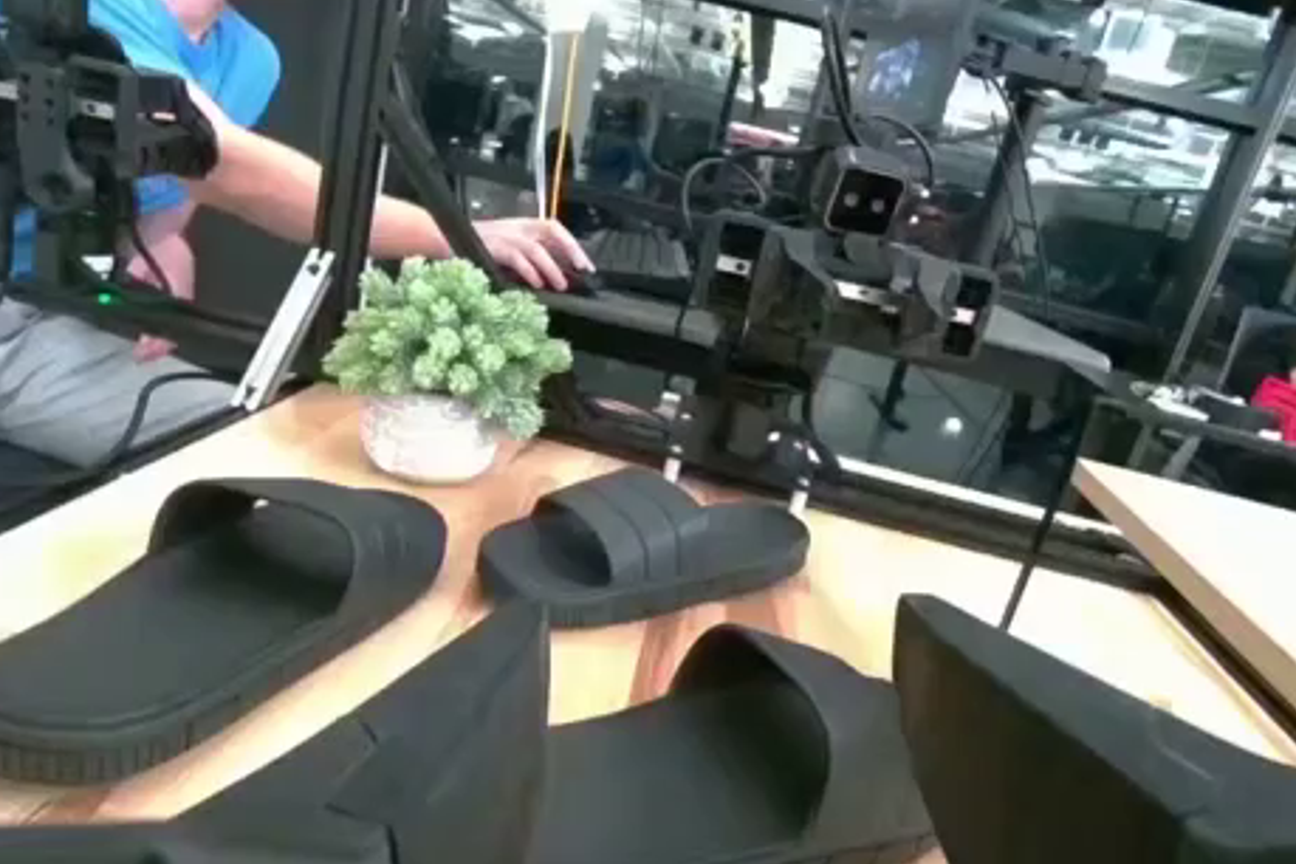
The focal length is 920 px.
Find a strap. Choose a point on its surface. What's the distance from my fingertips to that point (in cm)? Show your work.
Where the fingertips would meet: pixel (736, 632), depth: about 10.9 cm
Strap: pixel (625, 512), depth: about 52.1 cm
Ahead = object depth - fingertip depth = 52.1 - 10.9 = 41.2 cm
Right of the fingertips: about -2.3 cm
Down from the fingertips: about 0.2 cm
Total distance = sqrt(ahead^2 + right^2 + down^2) = sqrt(41.2^2 + (-2.3)^2 + 0.2^2) = 41.3 cm
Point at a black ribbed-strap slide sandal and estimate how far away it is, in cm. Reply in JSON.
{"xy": [727, 794], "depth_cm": 35.2}
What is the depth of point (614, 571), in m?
0.493
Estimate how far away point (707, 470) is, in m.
0.768
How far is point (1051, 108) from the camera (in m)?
1.369
